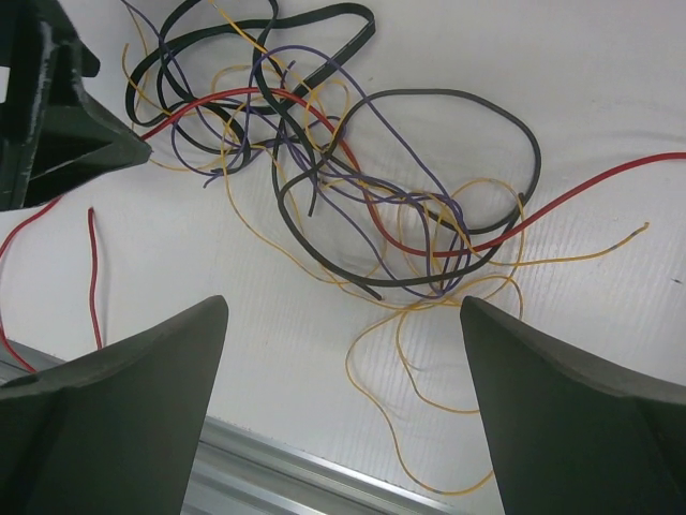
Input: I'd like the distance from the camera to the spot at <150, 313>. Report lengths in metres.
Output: 0.319 metres.
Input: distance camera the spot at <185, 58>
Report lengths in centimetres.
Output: 29.0 centimetres.
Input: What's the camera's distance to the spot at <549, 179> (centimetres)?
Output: 24.1 centimetres.
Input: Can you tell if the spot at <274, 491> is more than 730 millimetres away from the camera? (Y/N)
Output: N.
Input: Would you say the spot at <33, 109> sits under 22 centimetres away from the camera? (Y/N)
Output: Y.
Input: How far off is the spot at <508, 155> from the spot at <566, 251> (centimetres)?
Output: 6.6 centimetres.
